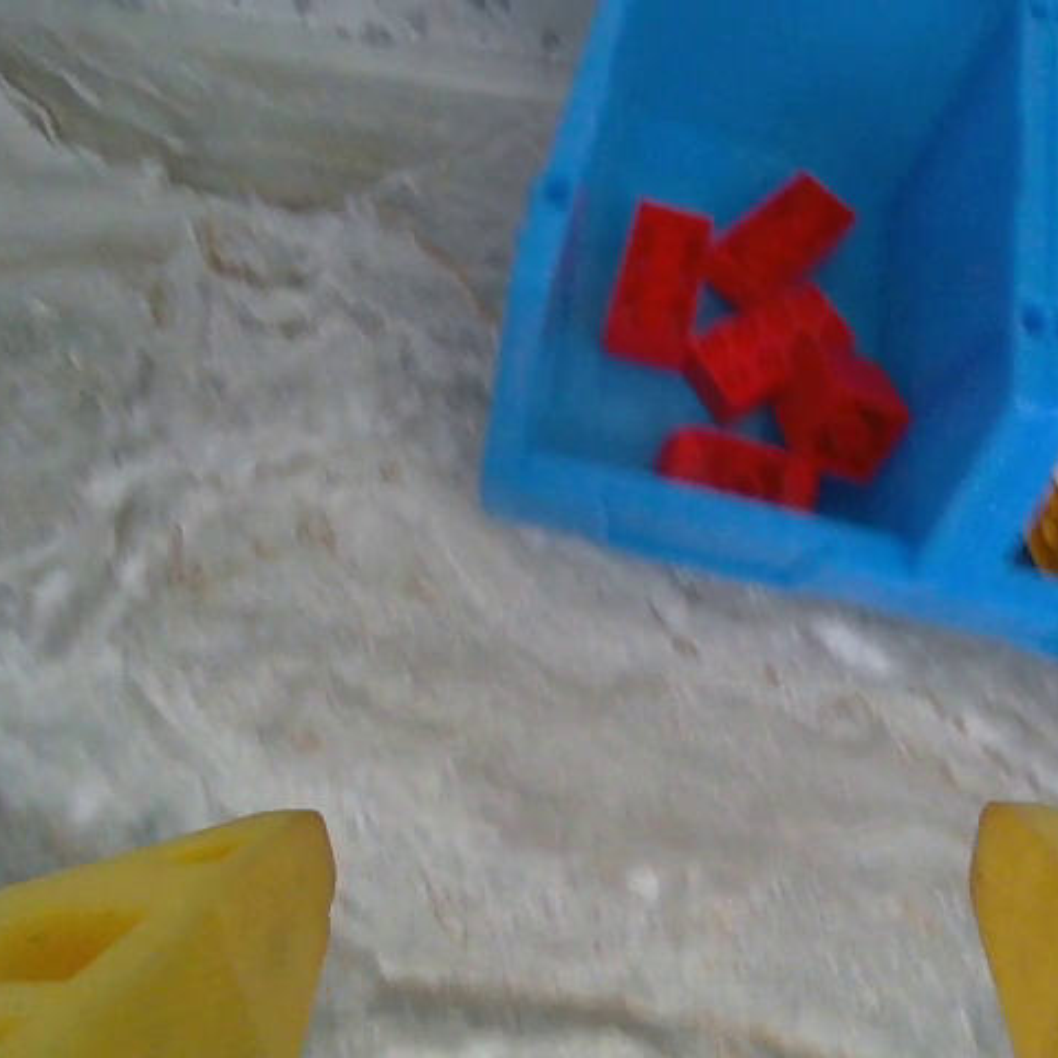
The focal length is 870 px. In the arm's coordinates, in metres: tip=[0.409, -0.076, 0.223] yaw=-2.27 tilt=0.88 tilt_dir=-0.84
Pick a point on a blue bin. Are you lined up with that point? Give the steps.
Blue bin: at (962, 120)
Going straight down, the gripper lands at: (539, 892)
Error right in the image ≈ 0.144 m
Error up in the image ≈ 0.275 m
Image right, in the arm's axes = (cos(yaw), sin(yaw)) = (cos(-2.27), sin(-2.27)) = (-0.644, -0.765)
Image up, in the arm's axes = (-sin(yaw), cos(yaw)) = (0.765, -0.644)
Move = error right · image right + error up · image up = 0.144 · (-0.644, -0.765) + 0.275 · (0.765, -0.644) = (0.118, -0.287) m
Goal = tip + move = (0.409, -0.076) + (0.118, -0.287) = (0.527, -0.363) m
Distance to move = √(0.118² + (-0.287)²) = 0.310 m
Lined up (within 0.02 m)? 0.310 ≥ 0.02, so no
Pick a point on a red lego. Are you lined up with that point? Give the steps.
Red lego: at (662, 265)
Going straight down, the gripper lands at: (539, 892)
Error right in the image ≈ 0.035 m
Error up in the image ≈ 0.229 m
Image right, in the arm's axes = (cos(yaw), sin(yaw)) = (cos(-2.27), sin(-2.27)) = (-0.644, -0.765)
Image up, in the arm's axes = (-sin(yaw), cos(yaw)) = (0.765, -0.644)
Move = error right · image right + error up · image up = 0.035 · (-0.644, -0.765) + 0.229 · (0.765, -0.644) = (0.153, -0.174) m
Goal = tip + move = (0.409, -0.076) + (0.153, -0.174) = (0.562, -0.250) m
Distance to move = √(0.153² + (-0.174)²) = 0.232 m
Lined up (within 0.02 m)? 0.232 ≥ 0.02, so no
